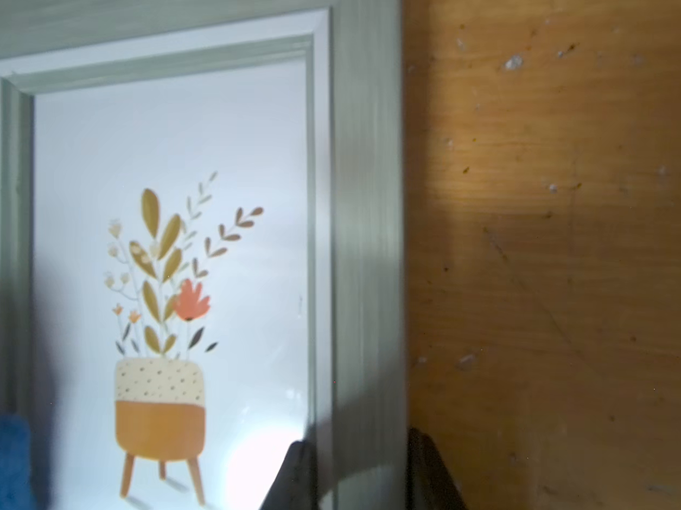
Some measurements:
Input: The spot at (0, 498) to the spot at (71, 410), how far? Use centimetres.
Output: Roughly 2.3 centimetres
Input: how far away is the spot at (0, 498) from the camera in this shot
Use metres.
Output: Roughly 0.096 metres
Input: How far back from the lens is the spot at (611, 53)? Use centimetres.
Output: Roughly 9.0 centimetres
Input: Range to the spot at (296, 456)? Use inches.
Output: Roughly 3.5 inches
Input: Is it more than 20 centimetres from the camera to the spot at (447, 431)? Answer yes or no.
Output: No
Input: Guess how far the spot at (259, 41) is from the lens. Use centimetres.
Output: Roughly 9.5 centimetres
